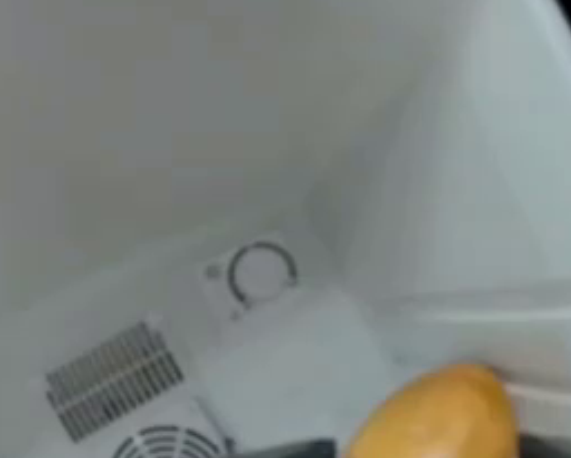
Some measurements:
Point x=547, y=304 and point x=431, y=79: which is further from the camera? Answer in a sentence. From the camera's viewpoint, the farther of point x=547, y=304 and point x=431, y=79 is point x=431, y=79.
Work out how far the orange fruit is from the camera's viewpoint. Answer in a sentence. In this image, the depth of the orange fruit is roughly 7.6 cm.
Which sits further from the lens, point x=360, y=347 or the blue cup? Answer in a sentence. I can't spot any blue cup.
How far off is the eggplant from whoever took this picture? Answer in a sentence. There isn't an eggplant in this view.
